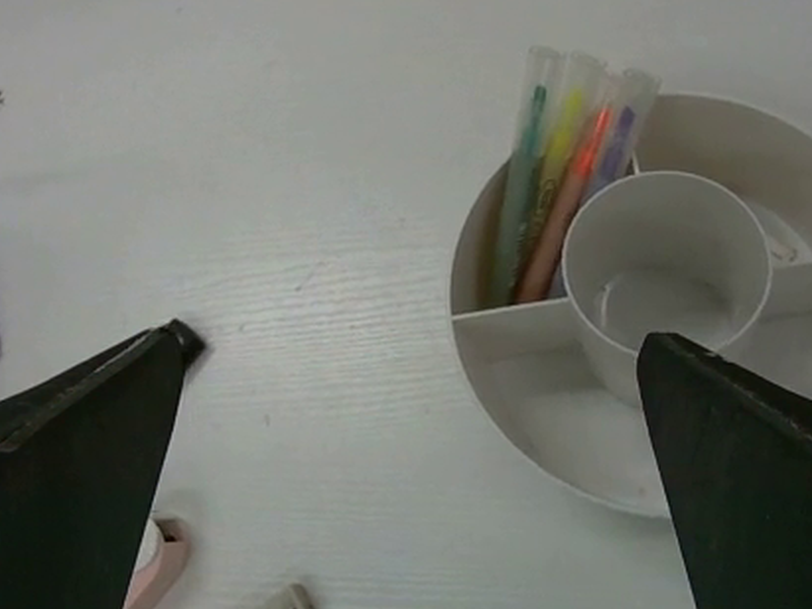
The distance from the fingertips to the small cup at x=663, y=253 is 19.2cm.
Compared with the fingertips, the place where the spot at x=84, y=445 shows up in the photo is lower.
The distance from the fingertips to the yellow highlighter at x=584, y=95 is 15.0cm.
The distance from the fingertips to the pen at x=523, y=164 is 15.1cm.
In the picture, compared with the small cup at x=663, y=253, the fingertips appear lower.
